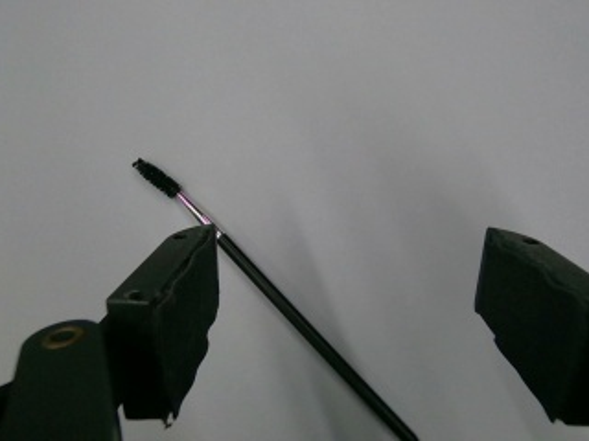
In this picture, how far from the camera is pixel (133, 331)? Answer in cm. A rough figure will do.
7 centimeters
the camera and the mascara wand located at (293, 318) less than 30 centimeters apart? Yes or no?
yes
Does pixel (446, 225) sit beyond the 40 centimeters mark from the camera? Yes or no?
no
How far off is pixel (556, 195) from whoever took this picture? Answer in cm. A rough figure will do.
19 centimeters
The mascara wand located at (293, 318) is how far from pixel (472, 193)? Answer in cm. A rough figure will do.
10 centimeters
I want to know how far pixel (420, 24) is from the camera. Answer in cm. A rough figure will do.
23 centimeters
